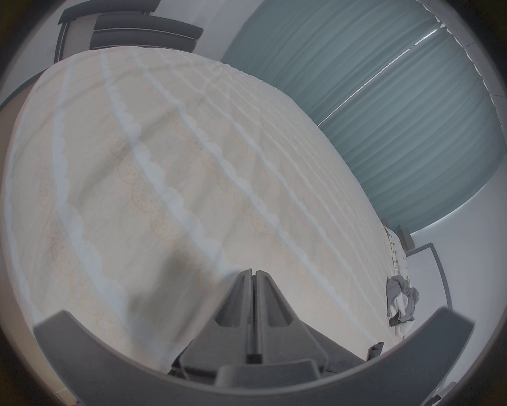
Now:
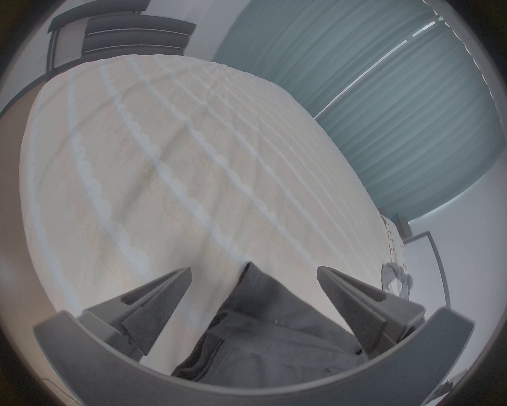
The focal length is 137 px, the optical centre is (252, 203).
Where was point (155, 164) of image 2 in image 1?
[132, 144]
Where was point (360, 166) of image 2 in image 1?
[362, 176]
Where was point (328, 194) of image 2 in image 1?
[334, 200]
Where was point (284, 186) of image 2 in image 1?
[287, 185]
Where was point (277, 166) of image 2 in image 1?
[280, 163]
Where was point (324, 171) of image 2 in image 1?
[329, 176]
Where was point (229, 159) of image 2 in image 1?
[224, 148]
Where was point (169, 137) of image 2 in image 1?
[155, 118]
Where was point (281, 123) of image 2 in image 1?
[285, 123]
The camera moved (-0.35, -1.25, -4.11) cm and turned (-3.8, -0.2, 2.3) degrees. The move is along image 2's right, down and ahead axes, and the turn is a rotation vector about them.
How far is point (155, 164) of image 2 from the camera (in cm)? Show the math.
Match in image 1: (132, 144)
Lens distortion: too large to triangulate
Depth by eye ≈ 13.4 cm
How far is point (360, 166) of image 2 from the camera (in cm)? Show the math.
Match in image 1: (362, 176)
Lens distortion: too large to triangulate
Depth by eye ≈ 123.2 cm
